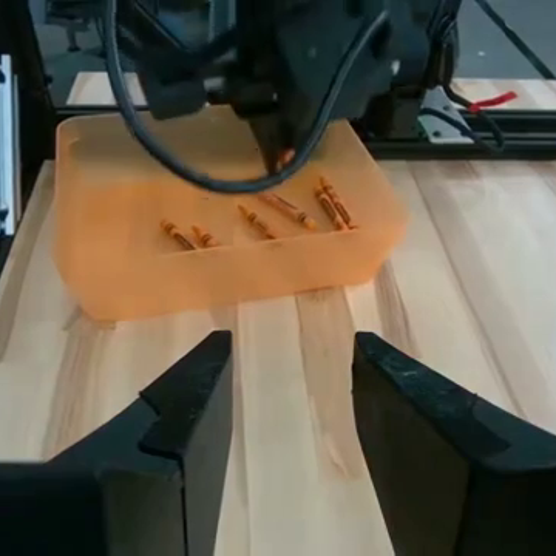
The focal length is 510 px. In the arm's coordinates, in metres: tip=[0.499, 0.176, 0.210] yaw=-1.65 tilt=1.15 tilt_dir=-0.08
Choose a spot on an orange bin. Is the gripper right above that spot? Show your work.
Orange bin: pixel (136, 277)
Going straight down, the gripper lands: below the picture
Offset right in the picture ≈ -0.090 m
Offset up in the picture ≈ 0.178 m
Picture right, in the arm's axes = (cos(yaw), sin(yaw)) = (cos(-1.65), sin(-1.65)) = (-0.079, -0.997)
Picture up, in the arm's axes = (-sin(yaw), cos(yaw)) = (0.997, -0.079)
Move = offset right * picture right + offset up * picture up = -0.090 * (-0.079, -0.997) + 0.178 * (0.997, -0.079) = (0.185, 0.076) m
New position = tip + move = (0.499, 0.176) + (0.185, 0.076) = (0.684, 0.252) m
Distance to move = sqrt(0.185^2 + 0.076^2) = 0.200 m
Lined up (within 0.02 m)? 0.200 >= 0.02, so no
